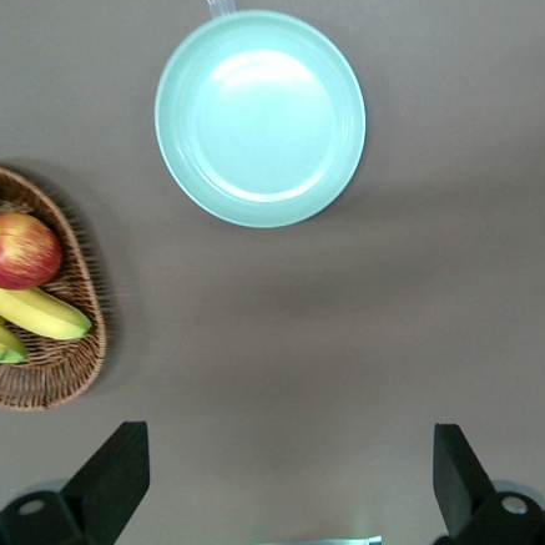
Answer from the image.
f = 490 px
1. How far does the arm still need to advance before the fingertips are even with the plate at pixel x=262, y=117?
0.319 metres.
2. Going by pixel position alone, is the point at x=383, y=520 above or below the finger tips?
Below.
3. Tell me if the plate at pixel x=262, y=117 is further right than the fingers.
nope
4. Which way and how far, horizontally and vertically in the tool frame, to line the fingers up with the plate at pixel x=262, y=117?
Left by 0.049 metres and up by 0.164 metres.
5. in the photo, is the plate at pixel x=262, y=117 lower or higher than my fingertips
Higher.
